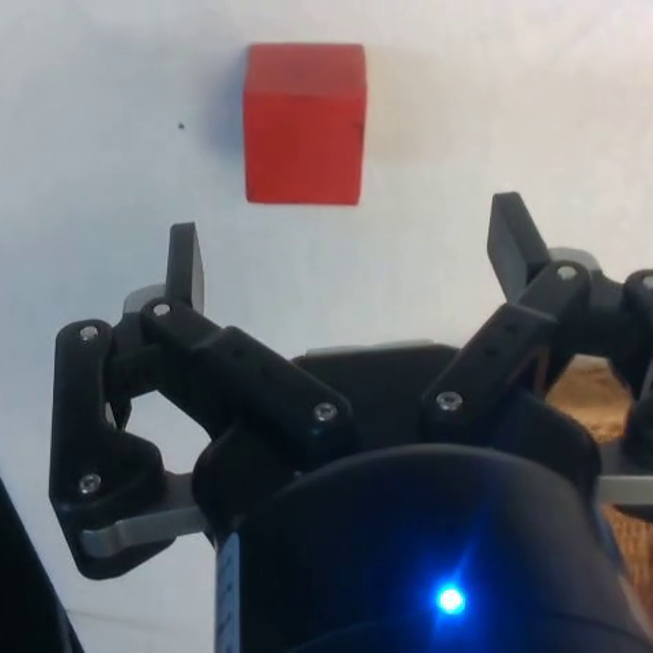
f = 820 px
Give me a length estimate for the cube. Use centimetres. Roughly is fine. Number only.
7

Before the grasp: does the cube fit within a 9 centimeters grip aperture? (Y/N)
Y

